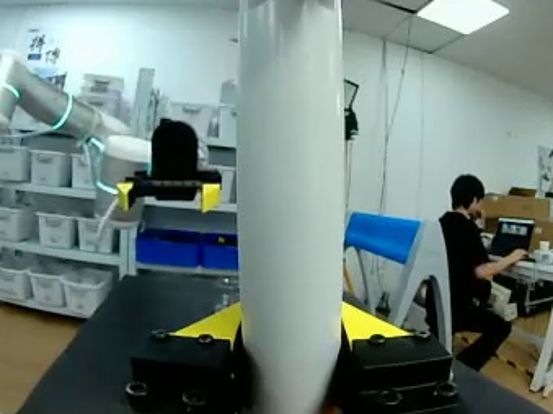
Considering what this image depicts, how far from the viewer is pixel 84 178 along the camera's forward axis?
6.801ft

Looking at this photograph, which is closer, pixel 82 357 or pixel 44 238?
pixel 82 357

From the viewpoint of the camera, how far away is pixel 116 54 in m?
2.483

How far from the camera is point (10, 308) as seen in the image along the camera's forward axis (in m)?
1.950

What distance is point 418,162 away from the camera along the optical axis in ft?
10.115

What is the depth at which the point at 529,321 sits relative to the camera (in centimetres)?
245.9

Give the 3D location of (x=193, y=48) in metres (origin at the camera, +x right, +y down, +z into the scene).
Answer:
(-0.713, -1.318, 2.612)

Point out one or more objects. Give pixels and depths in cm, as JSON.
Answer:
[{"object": "pipette", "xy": [291, 209], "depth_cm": 7.5}]

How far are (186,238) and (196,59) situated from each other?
1457mm

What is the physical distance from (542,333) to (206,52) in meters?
3.772

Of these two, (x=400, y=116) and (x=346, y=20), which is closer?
(x=346, y=20)

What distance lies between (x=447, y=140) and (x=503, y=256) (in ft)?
5.143

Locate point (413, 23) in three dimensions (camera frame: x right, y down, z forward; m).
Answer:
(1.205, -1.613, 2.563)

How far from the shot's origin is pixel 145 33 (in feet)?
8.273

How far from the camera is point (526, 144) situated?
342.7 cm

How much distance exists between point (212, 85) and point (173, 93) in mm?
329

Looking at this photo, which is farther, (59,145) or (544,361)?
(59,145)

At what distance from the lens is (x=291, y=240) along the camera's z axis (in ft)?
0.250
